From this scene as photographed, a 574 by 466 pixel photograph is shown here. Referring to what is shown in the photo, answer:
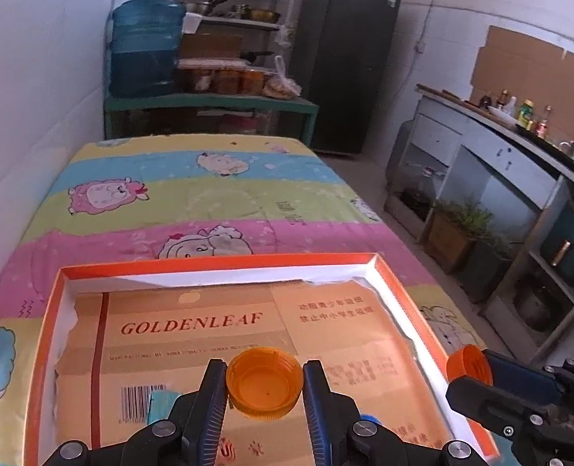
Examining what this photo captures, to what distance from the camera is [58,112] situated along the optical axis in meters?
0.44

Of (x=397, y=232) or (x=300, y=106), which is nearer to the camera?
(x=300, y=106)

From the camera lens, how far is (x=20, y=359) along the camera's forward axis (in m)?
0.16

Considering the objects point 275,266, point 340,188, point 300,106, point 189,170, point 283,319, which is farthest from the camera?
point 300,106

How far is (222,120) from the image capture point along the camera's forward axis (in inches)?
70.43

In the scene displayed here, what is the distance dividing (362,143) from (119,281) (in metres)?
2.51

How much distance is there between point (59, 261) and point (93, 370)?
0.479 feet

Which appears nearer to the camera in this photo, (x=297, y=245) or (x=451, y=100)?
(x=297, y=245)

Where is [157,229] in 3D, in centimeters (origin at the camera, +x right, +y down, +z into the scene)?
(-14.3, -0.7, 33.0)

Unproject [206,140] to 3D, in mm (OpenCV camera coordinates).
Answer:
(-164, -199, 624)

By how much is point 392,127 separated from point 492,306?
5.324 ft

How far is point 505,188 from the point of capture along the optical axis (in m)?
1.30

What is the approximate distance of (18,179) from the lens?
0.949ft

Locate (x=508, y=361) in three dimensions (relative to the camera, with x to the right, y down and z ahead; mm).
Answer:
(124, 64, 130)

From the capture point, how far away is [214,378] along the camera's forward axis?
0.331ft

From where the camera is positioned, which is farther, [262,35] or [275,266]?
[262,35]

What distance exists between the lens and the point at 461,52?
5.295 ft

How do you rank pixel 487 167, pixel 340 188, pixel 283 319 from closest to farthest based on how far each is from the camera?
pixel 283 319
pixel 340 188
pixel 487 167

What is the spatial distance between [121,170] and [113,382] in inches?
15.09

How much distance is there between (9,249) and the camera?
10.15 inches

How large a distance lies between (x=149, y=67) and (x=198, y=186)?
0.84 meters

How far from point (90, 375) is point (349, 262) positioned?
25.2 centimetres

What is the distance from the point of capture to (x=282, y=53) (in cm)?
200.5
